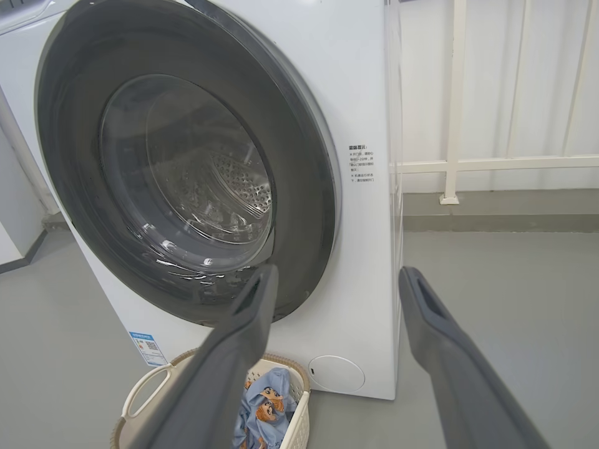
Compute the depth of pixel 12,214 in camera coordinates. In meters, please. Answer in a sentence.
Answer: From the viewpoint of this photo, pixel 12,214 is 1.462 meters away.
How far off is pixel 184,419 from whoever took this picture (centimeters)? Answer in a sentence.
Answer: In this image, the depth of pixel 184,419 is roughly 5.4 centimeters.
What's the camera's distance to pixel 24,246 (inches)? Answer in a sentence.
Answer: The z-distance from the camera to pixel 24,246 is 58.3 inches.
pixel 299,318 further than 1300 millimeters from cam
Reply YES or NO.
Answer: NO
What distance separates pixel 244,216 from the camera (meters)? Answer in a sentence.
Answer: Seen from the camera, pixel 244,216 lies at a depth of 0.505 meters.
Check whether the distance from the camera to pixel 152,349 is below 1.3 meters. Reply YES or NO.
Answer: YES
